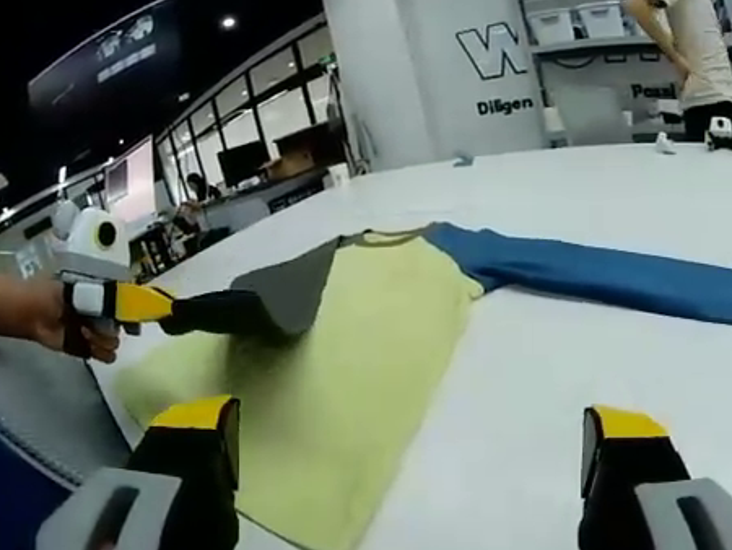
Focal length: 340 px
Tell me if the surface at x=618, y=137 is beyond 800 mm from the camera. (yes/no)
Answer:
yes
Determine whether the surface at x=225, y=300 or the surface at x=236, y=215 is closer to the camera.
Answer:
the surface at x=225, y=300
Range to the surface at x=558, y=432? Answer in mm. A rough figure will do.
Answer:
152 mm
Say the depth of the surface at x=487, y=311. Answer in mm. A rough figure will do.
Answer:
281 mm
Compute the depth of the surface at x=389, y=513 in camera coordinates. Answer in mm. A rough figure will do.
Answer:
142 mm
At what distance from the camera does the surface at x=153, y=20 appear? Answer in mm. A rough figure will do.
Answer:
641 mm
